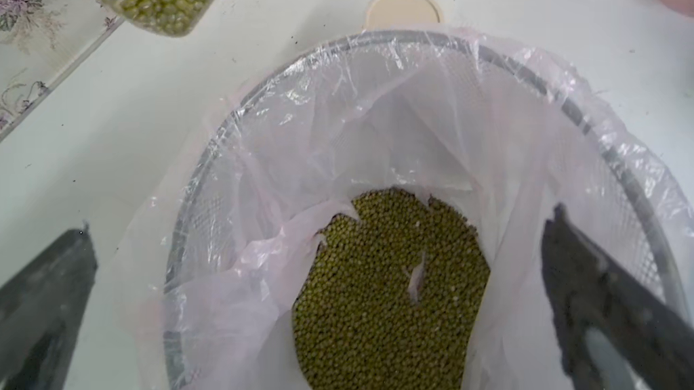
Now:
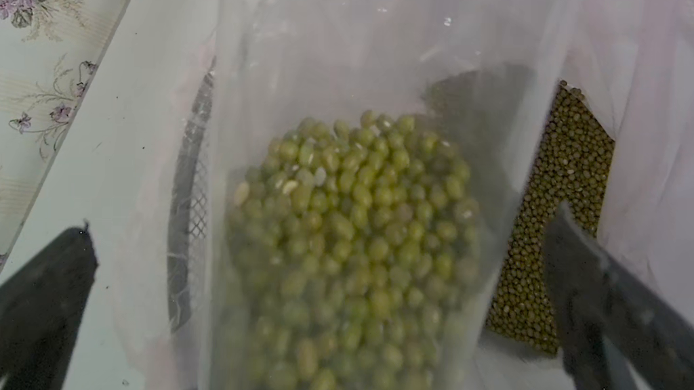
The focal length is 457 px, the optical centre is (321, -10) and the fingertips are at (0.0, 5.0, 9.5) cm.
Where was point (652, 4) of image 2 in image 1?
[532, 155]
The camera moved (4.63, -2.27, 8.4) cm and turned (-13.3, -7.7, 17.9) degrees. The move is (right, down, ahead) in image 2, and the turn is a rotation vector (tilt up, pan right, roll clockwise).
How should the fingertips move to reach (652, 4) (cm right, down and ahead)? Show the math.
Same point in image 1: (532, 155)
Lens distortion: small, but non-square pixels can throw off triangulation
Depth ≈ 17.0 cm
Right of the camera = (x − centre x) × depth ÷ focal length = (652 − 321) × 17.0 ÷ 457 = 12.3 cm
Down from the camera = (y − centre y) × depth ÷ focal length = (4 − (-10)) × 17.0 ÷ 457 = 0.5 cm
From the fingertips = (right, down, depth) − fingertips = (12.3, 0.5, 17.0) − (0.0, 5.0, 9.5) = (12.3, -4.5, 7.5) cm
If I closed now, would that point be between the fingertips? no
